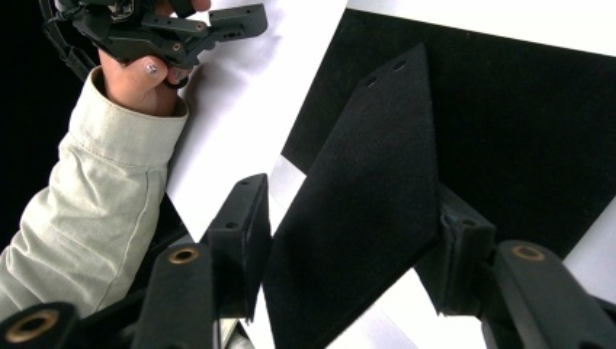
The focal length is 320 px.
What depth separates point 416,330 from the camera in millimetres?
145

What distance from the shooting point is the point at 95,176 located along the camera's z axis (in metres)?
0.313

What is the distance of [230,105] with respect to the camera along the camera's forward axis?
0.950ft

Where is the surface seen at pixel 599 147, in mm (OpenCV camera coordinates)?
(100, -9, 108)

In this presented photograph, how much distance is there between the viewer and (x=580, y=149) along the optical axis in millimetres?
111

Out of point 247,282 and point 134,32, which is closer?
point 247,282

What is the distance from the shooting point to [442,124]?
147 millimetres

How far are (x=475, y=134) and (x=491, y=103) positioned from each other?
1.4 centimetres

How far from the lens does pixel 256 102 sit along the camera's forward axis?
0.260 metres

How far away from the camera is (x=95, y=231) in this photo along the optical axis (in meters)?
0.351

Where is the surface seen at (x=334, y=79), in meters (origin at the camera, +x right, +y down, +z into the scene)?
(0.017, -0.060, 0.199)

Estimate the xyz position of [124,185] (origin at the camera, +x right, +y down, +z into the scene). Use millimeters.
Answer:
(-190, 11, 326)

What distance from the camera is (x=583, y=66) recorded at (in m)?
0.113

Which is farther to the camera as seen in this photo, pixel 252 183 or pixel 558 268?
pixel 252 183

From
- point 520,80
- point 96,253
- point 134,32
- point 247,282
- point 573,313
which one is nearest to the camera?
point 573,313

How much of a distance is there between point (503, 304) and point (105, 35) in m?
0.278

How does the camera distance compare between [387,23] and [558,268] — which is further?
[387,23]

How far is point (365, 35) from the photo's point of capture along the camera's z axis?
185mm

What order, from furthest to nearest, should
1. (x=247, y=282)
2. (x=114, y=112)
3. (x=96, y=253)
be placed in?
(x=96, y=253) → (x=114, y=112) → (x=247, y=282)

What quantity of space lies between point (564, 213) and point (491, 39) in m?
0.077

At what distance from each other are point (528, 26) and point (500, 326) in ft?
0.395

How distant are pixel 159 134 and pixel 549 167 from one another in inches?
12.02
